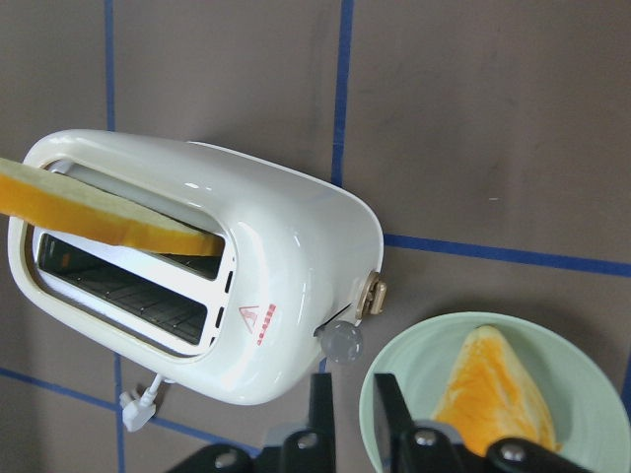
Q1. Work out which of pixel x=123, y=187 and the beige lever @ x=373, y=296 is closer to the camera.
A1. Pixel x=123, y=187.

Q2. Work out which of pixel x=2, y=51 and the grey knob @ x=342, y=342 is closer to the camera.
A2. The grey knob @ x=342, y=342.

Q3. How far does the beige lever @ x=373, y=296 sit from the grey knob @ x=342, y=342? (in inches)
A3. 4.1 inches.

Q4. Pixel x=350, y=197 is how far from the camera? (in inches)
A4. 14.8 inches.

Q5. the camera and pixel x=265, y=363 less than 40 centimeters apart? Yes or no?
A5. Yes.

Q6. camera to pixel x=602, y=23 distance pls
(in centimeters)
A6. 30.8 centimeters.

